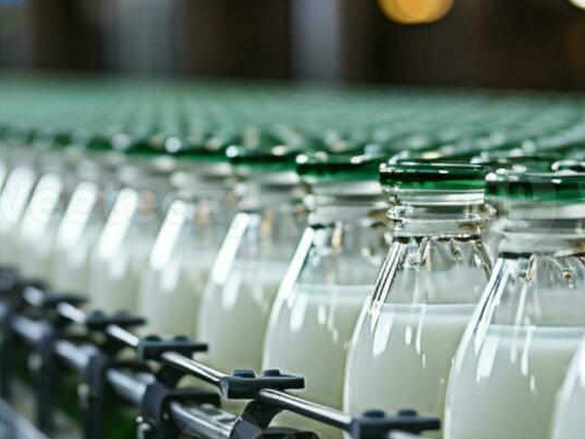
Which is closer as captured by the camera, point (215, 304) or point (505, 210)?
point (505, 210)

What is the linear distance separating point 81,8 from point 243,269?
17.9 meters

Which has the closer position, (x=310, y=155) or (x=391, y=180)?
(x=391, y=180)

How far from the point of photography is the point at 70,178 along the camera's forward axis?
5.73 feet

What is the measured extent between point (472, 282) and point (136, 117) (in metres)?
1.77

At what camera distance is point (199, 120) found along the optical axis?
2479 mm

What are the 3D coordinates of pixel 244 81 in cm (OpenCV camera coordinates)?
(-37, -104, 1247)

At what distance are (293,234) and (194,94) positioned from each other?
4.09m

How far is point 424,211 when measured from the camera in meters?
0.89

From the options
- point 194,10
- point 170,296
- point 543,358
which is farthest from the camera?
point 194,10

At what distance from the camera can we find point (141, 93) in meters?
5.46

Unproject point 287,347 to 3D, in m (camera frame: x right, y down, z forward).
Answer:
(0.00, 0.08, 1.02)

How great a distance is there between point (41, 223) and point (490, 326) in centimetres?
104

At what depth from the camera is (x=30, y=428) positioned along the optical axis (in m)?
1.51

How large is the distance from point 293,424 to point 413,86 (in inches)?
380

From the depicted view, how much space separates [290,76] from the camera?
1247cm

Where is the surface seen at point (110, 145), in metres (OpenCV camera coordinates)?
(-0.18, -0.07, 1.62)

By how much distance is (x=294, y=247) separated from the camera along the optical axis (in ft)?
3.78

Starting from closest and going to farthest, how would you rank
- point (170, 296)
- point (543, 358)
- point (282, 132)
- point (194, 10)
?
point (543, 358) → point (170, 296) → point (282, 132) → point (194, 10)

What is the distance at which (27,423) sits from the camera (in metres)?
1.54

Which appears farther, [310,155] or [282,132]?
[282,132]

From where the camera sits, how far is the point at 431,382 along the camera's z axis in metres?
0.89

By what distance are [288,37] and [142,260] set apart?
453 inches
